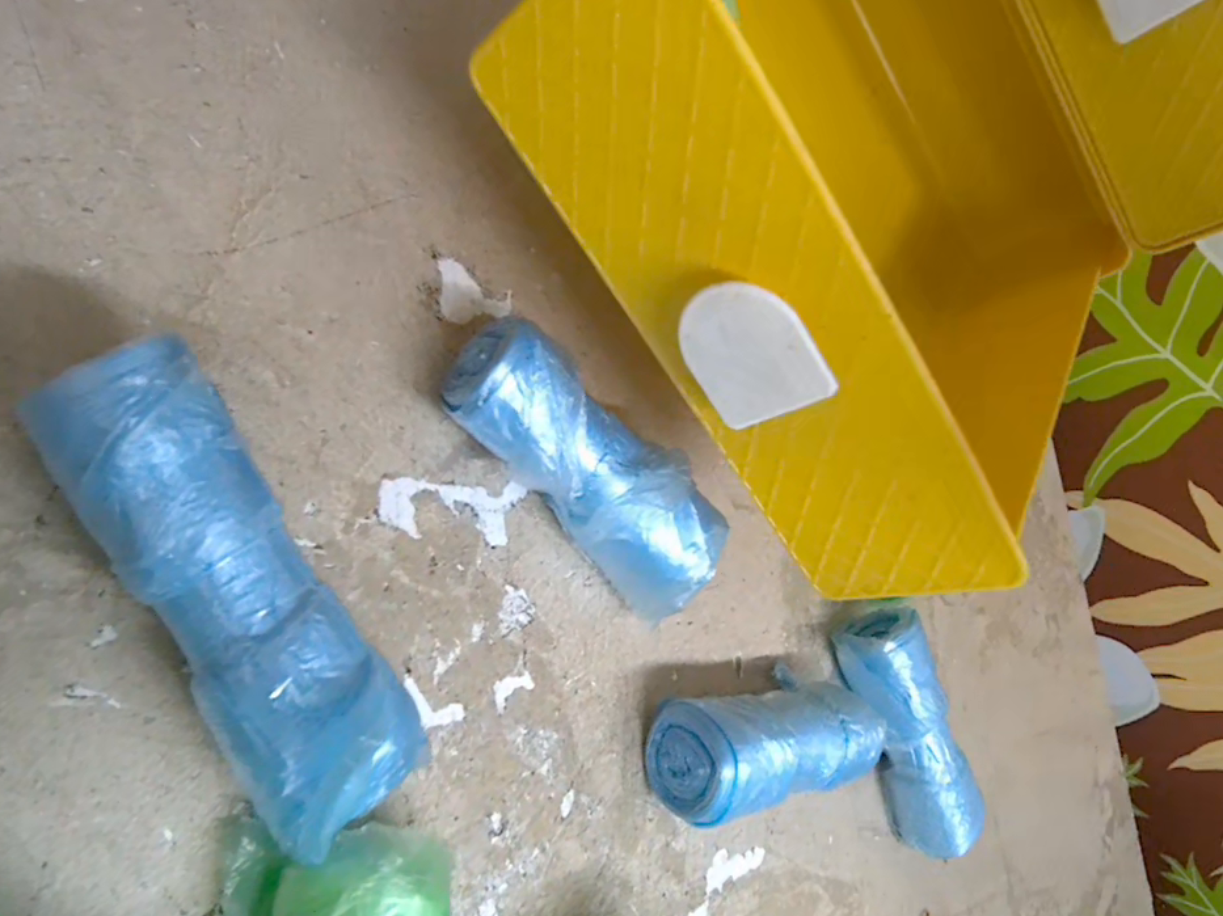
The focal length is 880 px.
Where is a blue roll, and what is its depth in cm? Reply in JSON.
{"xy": [303, 699], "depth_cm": 18.9}
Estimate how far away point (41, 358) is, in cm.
19.7
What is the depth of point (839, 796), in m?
0.381
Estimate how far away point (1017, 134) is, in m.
0.340
